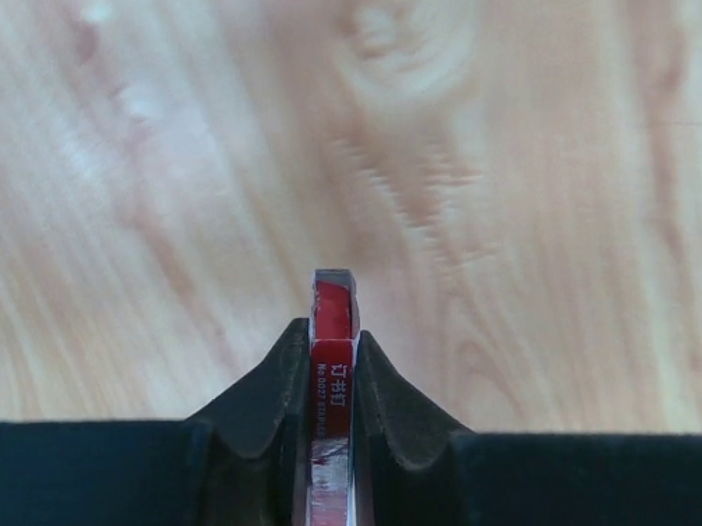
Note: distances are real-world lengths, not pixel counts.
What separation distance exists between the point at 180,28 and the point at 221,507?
0.150m

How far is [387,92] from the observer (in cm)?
17.1

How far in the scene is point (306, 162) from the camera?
173 mm

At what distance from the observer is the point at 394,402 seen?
0.092 metres

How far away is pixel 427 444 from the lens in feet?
0.237

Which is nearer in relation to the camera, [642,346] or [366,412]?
[366,412]

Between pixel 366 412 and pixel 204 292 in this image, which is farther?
pixel 204 292

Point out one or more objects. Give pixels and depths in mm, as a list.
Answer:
- wooden bench (508, 141): 180 mm

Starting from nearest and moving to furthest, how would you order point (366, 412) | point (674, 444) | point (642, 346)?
point (674, 444) → point (366, 412) → point (642, 346)

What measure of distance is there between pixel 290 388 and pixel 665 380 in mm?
181

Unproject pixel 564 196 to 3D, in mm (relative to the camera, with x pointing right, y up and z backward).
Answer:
(73, 23, -188)

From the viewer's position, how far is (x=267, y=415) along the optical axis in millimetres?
84

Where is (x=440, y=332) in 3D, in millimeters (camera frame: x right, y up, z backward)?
(32, -25, -196)

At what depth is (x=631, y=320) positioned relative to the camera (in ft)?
0.675

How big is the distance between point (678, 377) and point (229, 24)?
8.24 inches

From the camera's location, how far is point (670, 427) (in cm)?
22.3

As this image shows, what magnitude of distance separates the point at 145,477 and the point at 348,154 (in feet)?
0.495

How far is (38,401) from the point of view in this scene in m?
0.183
